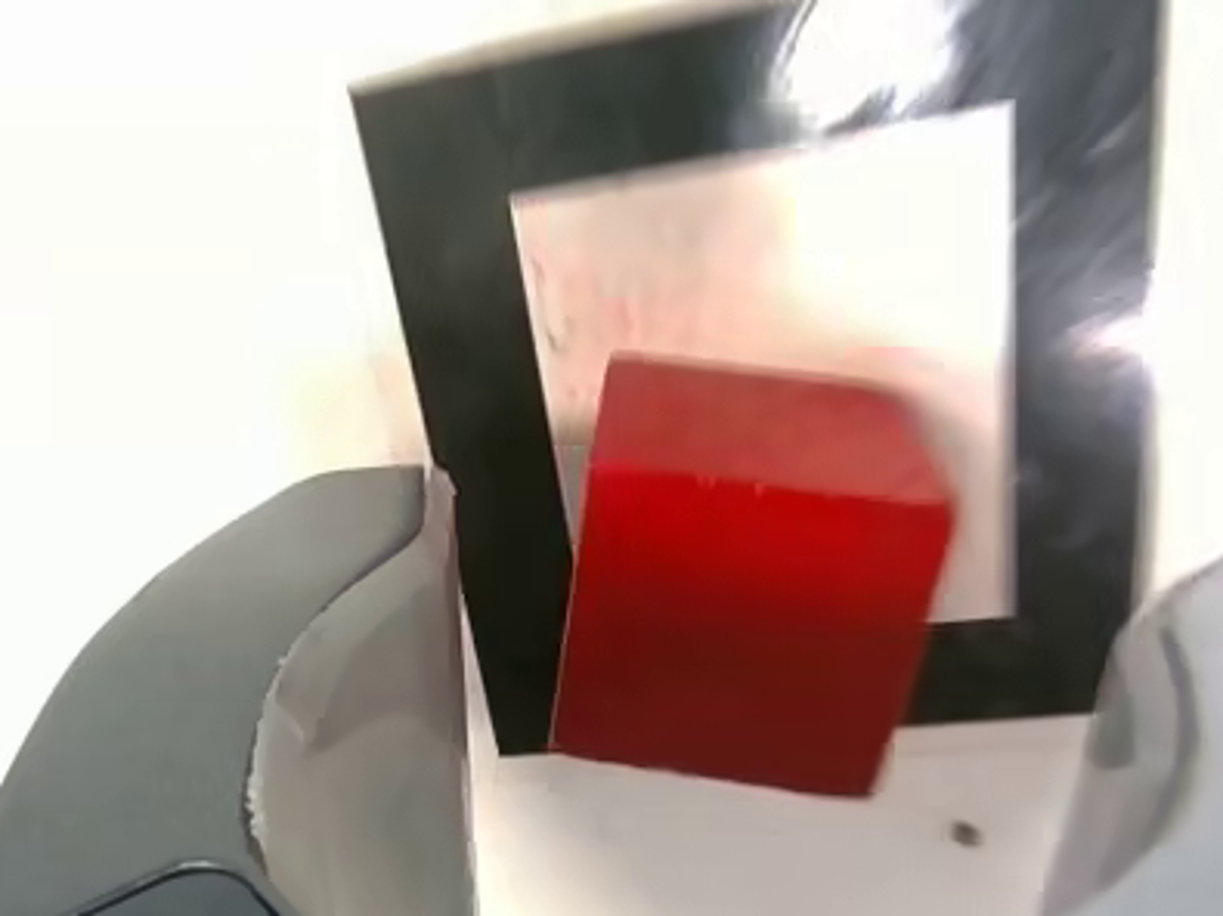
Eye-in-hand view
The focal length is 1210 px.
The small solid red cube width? 0.040 m
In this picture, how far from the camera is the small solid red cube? 0.137 m
